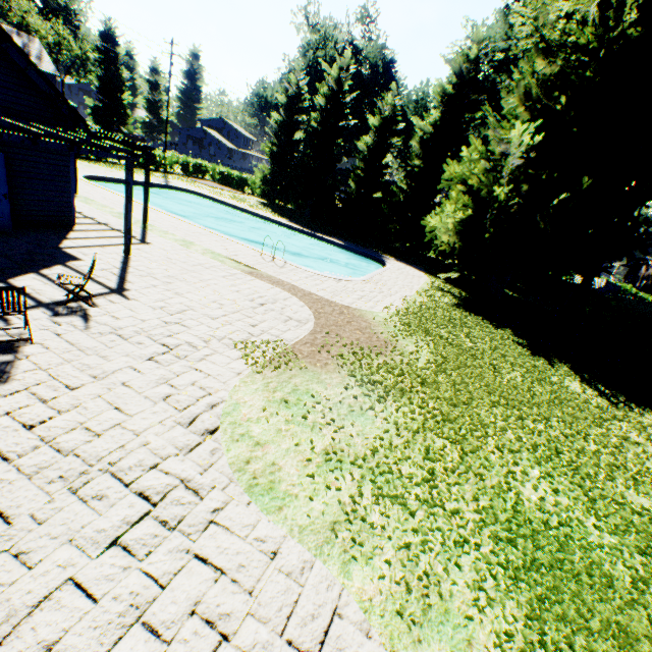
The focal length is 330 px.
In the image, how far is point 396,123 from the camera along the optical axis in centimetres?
2814

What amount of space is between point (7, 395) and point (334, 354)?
6.22 metres

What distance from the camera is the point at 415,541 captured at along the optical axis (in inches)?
175

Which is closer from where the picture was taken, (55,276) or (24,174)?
(55,276)

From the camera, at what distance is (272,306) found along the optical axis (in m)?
10.3

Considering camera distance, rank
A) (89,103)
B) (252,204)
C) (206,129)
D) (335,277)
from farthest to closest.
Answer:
1. (206,129)
2. (89,103)
3. (252,204)
4. (335,277)

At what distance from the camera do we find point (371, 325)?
441 inches

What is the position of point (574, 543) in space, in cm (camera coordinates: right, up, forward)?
(386, -338, 507)

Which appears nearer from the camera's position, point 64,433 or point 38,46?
point 64,433

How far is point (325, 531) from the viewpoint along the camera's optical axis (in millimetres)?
4219

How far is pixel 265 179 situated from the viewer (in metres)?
33.0

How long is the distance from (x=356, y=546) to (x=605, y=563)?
4.04 metres

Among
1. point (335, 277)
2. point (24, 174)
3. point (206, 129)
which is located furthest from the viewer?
point (206, 129)

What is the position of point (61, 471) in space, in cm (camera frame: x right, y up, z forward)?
(-324, -178, 399)

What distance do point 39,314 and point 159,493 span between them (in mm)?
5161

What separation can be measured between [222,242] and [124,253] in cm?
529

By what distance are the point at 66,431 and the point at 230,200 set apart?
28446 mm

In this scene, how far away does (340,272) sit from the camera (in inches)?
990

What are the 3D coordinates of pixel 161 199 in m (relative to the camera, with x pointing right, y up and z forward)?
(-13.74, 10.59, 27.22)

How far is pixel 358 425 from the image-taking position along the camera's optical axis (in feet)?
20.6

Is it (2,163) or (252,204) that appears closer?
(2,163)

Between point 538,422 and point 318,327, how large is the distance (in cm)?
629

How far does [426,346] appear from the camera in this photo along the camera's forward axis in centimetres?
1082
